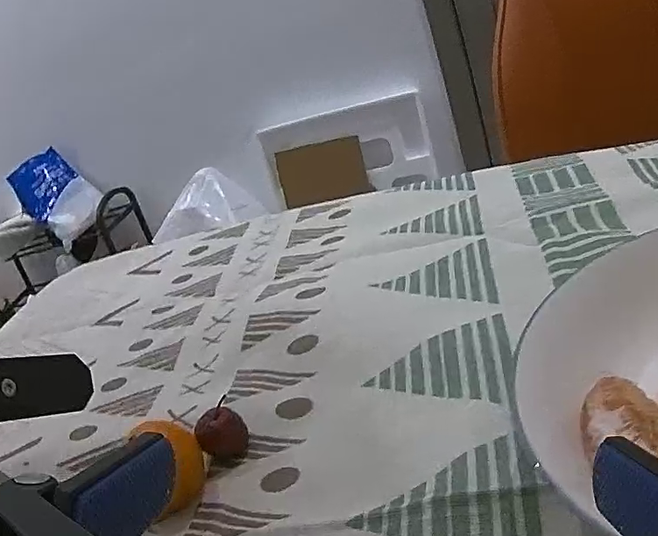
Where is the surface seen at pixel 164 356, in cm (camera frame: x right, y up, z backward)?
(-10.3, -5.4, -39.7)

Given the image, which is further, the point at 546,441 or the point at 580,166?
the point at 580,166

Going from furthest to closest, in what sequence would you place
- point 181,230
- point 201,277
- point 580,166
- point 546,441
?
point 181,230
point 201,277
point 580,166
point 546,441

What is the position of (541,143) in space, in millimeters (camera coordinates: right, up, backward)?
(216, 129, -640)

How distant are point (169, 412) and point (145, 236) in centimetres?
176.6

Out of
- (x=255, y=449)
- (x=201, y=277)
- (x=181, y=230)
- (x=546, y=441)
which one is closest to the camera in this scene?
(x=546, y=441)

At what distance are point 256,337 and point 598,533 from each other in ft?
0.75

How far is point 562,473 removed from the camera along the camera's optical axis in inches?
7.22

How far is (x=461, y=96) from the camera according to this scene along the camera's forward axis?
164.6 centimetres

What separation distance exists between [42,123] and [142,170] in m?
0.39

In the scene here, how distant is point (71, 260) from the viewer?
1.94 m

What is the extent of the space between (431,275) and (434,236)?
0.05 meters

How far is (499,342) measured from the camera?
11.93 inches

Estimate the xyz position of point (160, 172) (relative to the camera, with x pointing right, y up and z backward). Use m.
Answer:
(-0.513, 0.290, -1.934)

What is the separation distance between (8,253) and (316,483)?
2.00 metres

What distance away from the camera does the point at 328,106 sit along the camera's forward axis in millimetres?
1739

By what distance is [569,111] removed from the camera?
2.119ft

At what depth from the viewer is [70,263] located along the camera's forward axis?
193.9 cm

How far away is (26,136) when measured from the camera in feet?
6.43

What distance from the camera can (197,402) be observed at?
1.105 ft

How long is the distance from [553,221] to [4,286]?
85.01 inches

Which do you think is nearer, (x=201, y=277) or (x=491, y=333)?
(x=491, y=333)

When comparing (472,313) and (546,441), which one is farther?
(472,313)
